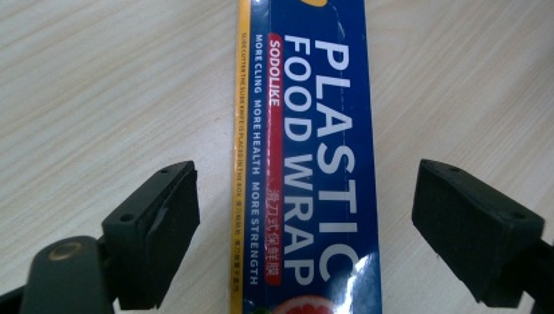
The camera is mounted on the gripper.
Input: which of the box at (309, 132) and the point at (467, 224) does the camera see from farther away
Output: The farther one is the box at (309, 132).
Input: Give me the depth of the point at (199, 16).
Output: I'd estimate 162mm.
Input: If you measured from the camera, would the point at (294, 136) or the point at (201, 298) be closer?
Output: The point at (294, 136).
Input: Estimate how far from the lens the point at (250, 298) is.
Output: That's 87mm.
